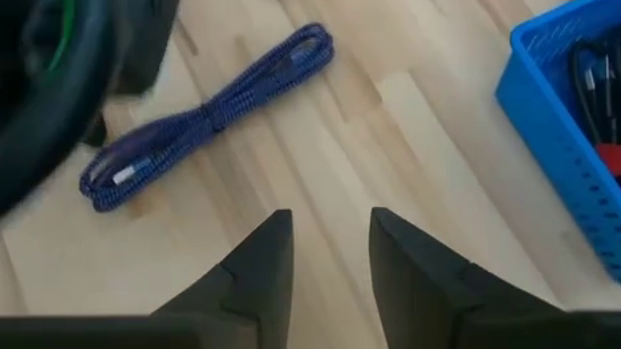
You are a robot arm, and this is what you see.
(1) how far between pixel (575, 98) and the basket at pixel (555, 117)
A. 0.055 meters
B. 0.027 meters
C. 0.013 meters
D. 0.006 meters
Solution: A
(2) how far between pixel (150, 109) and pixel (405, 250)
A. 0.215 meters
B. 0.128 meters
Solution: A
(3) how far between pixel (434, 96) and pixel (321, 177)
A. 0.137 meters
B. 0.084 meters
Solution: B
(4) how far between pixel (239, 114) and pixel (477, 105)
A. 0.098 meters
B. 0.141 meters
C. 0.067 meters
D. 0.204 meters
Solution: B
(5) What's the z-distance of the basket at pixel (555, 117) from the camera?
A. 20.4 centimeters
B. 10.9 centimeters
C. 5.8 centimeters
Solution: A
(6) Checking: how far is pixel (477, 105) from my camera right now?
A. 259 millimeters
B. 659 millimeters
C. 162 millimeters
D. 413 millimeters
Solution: A
